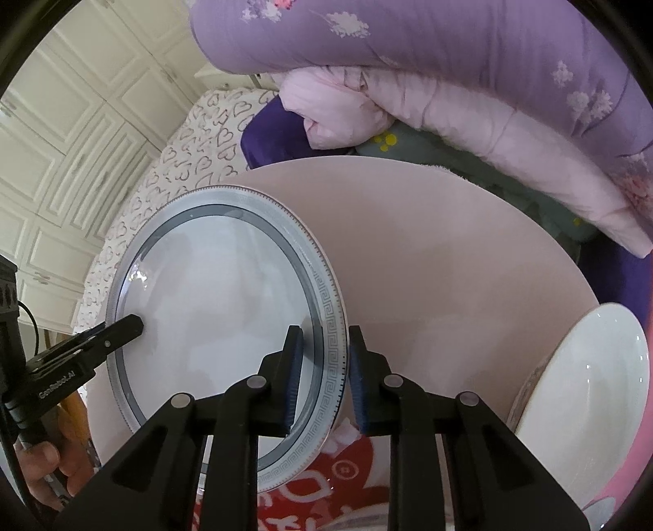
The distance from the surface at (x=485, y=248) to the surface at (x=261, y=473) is 19.0 cm.
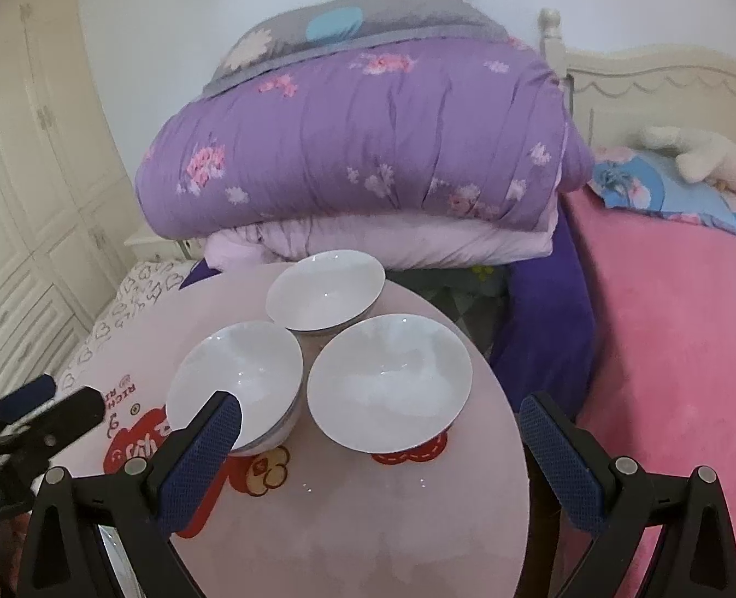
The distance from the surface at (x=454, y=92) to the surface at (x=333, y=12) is 44.0 cm.
